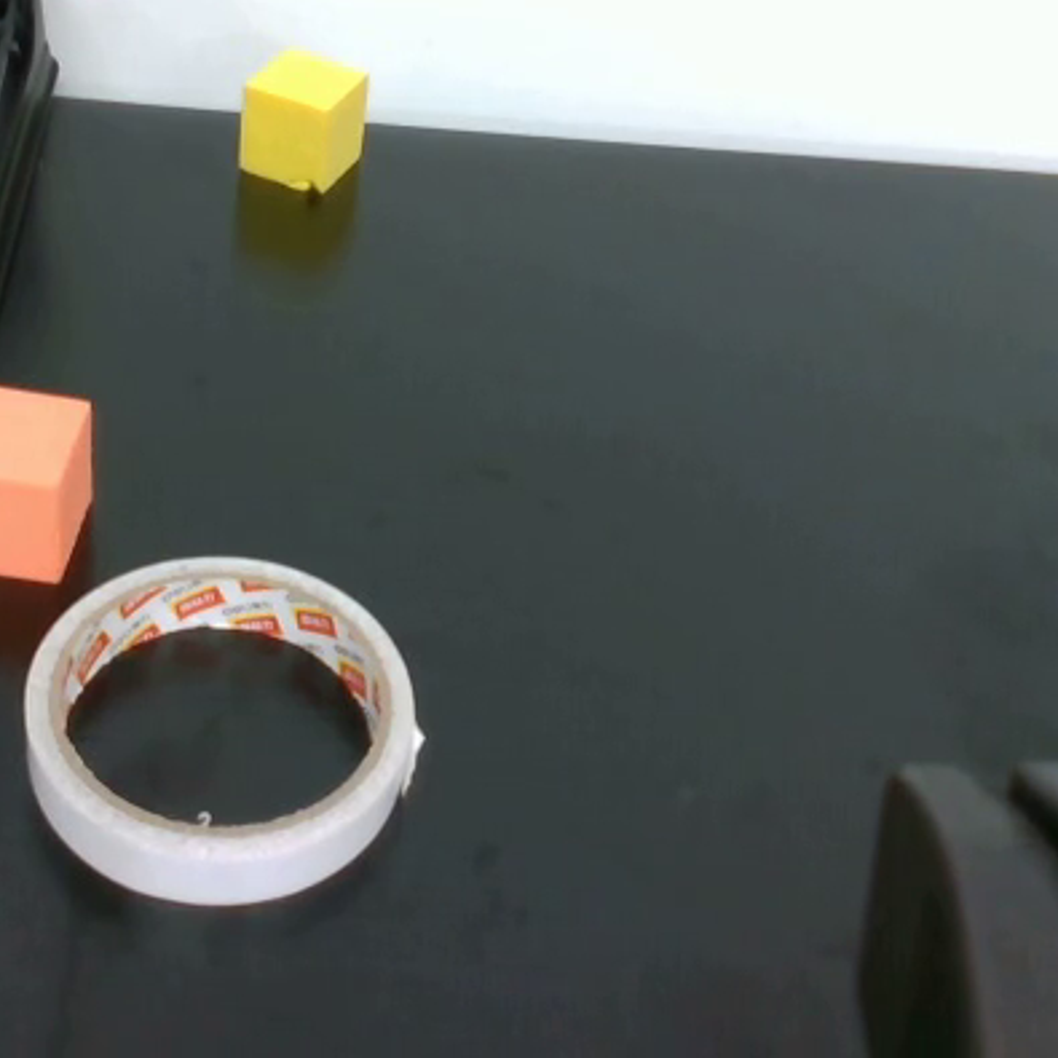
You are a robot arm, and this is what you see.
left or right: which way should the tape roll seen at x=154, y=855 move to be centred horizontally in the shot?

right

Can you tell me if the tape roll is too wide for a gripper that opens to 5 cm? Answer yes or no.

yes

